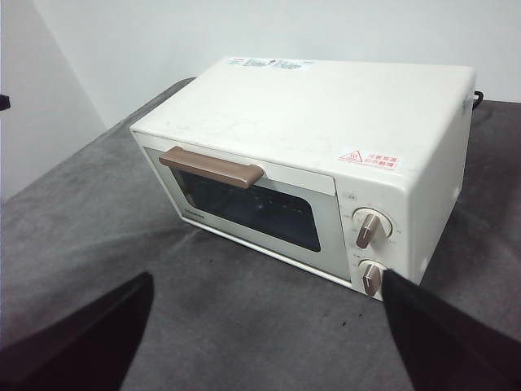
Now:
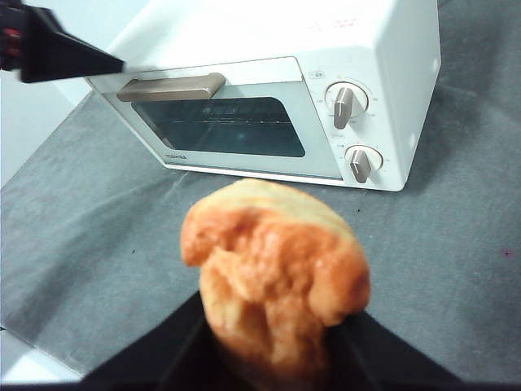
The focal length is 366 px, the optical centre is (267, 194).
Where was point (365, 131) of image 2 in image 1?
[384, 252]
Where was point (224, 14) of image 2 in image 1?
[274, 110]
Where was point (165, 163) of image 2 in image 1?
[182, 216]
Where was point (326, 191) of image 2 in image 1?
[331, 286]
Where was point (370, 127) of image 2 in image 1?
[389, 251]
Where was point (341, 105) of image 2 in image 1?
[367, 231]
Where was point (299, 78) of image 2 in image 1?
[332, 193]
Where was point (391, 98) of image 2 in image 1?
[414, 233]
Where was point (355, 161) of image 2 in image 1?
[368, 276]
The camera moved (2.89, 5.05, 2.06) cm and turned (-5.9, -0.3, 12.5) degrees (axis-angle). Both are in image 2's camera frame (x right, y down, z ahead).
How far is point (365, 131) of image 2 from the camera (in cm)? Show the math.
In image 1: (384, 252)
Lens distortion: small
Corrected for the turn = (384, 252) rotated by (5.9, 0.3, -12.5) degrees = (391, 188)
Parallax in y = 188 - 131 = 57 px
Pixels from centre = 188 - 194 = -6 px
Depth = (focal length * move down - pixels from centre * move ahead) / parallax = (366 * 5.05 - (-6) * 2.06) / 57 = (1848.3 - (-12.36)) / 57 = 1860.66 / 57 = 32.6 cm
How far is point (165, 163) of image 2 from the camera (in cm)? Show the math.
In image 1: (182, 216)
Lens distortion: small
Corrected for the turn = (182, 216) rotated by (5.9, 0.3, -12.5) degrees = (187, 196)
Parallax in y = 196 - 163 = 33 px
Pixels from centre = 196 - 194 = 2 px
Depth = (focal length * move down - pixels from centre * move ahead) / parallax = (366 * 5.05 - 2 * 2.06) / 33 = (1848.3 - 4.12) / 33 = 1844.18 / 33 = 55.9 cm
